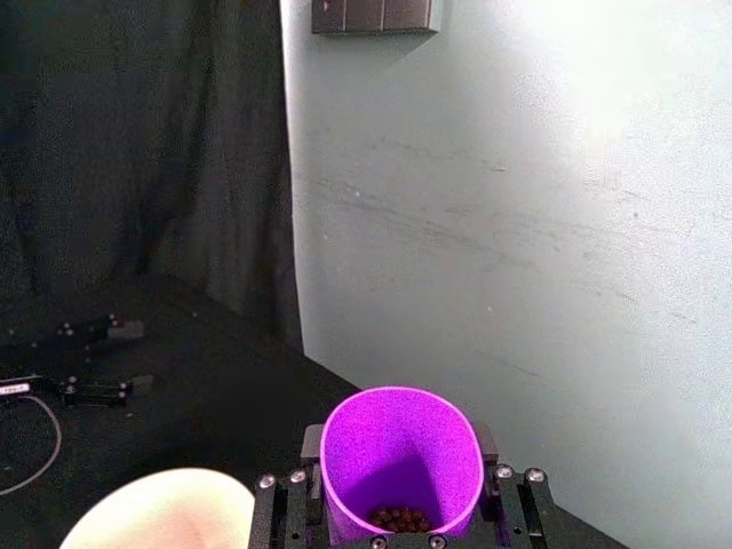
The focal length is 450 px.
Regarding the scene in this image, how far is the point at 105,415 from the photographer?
53.3cm

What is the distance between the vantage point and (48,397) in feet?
1.806

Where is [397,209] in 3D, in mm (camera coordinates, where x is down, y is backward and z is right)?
(-124, -858, 61)

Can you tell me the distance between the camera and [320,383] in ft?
2.008

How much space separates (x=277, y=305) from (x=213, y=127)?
0.394m

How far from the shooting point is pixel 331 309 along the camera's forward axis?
3.482 ft

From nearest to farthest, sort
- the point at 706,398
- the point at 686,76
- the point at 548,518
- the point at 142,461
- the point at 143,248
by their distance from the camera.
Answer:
the point at 548,518 < the point at 142,461 < the point at 686,76 < the point at 706,398 < the point at 143,248

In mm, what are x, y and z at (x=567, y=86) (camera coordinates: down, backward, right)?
(-260, -616, 279)

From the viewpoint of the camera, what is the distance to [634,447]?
26.85 inches

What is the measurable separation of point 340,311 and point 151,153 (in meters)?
0.506

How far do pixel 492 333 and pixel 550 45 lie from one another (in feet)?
1.499

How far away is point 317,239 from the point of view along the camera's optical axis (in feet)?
3.383

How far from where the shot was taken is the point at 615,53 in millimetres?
570

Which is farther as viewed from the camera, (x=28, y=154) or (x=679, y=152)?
(x=28, y=154)

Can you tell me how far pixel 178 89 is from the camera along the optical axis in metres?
0.834

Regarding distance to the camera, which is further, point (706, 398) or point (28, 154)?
point (28, 154)

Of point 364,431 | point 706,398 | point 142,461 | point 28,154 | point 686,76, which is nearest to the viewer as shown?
point 364,431

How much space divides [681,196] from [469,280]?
0.334 m

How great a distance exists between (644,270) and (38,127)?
943 mm

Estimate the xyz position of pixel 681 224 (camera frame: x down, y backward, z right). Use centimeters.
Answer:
(-6.4, -57.1, 40.4)

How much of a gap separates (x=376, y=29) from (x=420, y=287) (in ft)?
1.517

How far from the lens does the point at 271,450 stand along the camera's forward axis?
50.9 cm

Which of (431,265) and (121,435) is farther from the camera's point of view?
(431,265)
